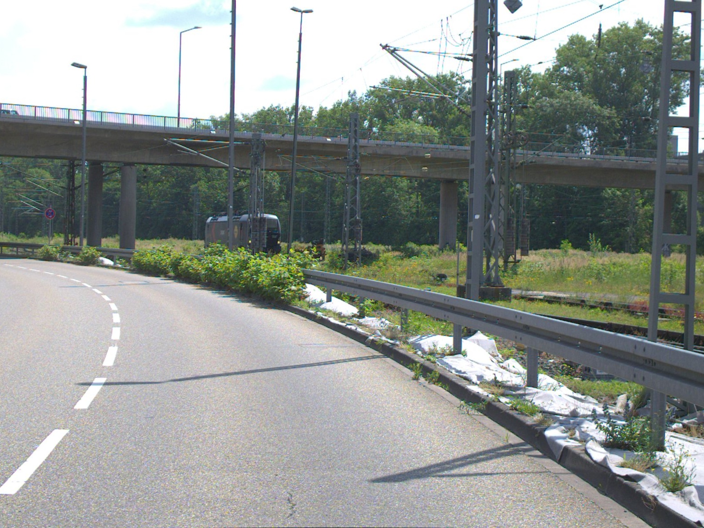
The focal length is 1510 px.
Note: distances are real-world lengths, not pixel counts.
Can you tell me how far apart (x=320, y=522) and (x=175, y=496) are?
107 cm

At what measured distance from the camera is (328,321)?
85.2 feet

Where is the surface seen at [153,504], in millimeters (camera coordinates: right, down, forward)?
(-1125, 1353, 8546)

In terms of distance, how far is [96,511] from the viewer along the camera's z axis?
827 centimetres

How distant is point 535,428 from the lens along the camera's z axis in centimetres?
1141

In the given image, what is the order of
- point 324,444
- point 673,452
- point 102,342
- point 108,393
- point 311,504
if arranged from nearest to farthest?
point 311,504
point 673,452
point 324,444
point 108,393
point 102,342

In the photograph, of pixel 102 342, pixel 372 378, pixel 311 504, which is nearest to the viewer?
pixel 311 504

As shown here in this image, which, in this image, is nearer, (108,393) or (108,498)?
(108,498)

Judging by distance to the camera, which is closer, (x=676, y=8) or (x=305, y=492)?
(x=305, y=492)

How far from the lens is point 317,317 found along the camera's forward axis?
2730 cm

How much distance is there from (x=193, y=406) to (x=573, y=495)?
5.18 meters

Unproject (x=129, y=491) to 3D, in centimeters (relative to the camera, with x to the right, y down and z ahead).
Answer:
(-131, 133, 886)

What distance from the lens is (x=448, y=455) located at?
10499 millimetres

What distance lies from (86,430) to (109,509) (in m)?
3.41

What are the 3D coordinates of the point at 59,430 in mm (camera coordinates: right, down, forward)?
(-2249, 1270, 11571)

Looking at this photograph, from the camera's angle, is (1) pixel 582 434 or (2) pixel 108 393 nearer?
(1) pixel 582 434

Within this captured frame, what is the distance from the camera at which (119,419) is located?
40.7 feet

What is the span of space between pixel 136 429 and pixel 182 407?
148 cm

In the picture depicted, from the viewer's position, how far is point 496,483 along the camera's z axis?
30.9ft

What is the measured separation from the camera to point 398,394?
47.6ft

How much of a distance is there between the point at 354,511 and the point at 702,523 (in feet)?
6.25

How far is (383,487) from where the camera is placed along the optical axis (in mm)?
9057

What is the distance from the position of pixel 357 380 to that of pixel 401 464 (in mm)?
5652
